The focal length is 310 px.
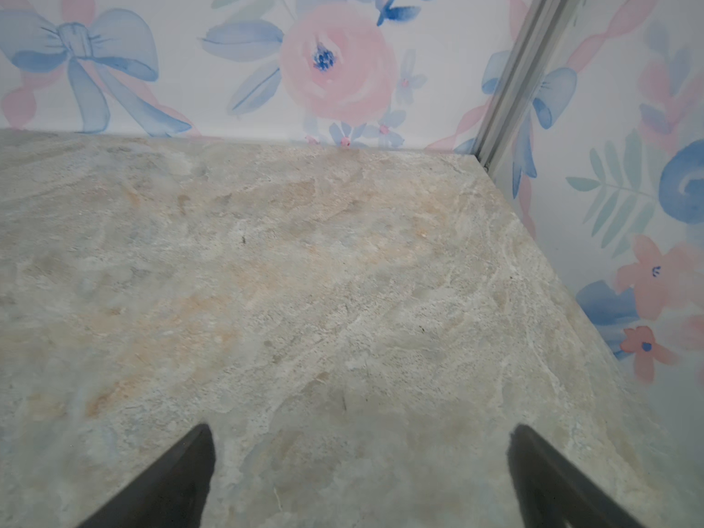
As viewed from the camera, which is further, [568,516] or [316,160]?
[316,160]

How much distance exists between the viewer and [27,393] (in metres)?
0.187

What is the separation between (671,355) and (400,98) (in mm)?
389

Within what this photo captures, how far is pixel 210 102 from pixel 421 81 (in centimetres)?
26.9

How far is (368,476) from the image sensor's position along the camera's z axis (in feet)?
0.590

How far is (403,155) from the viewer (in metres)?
0.416

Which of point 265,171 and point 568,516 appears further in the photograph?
point 265,171

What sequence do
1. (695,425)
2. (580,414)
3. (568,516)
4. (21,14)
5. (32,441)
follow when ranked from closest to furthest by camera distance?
(568,516) < (32,441) < (580,414) < (695,425) < (21,14)

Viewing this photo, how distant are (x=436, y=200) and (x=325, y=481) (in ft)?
0.943

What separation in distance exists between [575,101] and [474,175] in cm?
12.8

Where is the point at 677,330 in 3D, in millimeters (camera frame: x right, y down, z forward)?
(279, 53, 253)

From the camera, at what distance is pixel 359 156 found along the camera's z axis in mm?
402

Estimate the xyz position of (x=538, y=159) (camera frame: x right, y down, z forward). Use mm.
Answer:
(244, -127, 395)

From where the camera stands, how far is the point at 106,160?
1.089 ft

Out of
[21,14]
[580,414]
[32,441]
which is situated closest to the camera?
[32,441]

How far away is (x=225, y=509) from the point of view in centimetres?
16.3

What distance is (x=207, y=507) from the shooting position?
0.082 m

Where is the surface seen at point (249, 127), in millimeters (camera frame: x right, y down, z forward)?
(-135, -168, 413)

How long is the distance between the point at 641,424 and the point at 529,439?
22.1 cm

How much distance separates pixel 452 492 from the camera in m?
0.179

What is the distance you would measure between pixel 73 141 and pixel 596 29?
56.9 centimetres

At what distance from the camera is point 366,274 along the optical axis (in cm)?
27.7

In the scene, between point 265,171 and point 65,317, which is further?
point 265,171
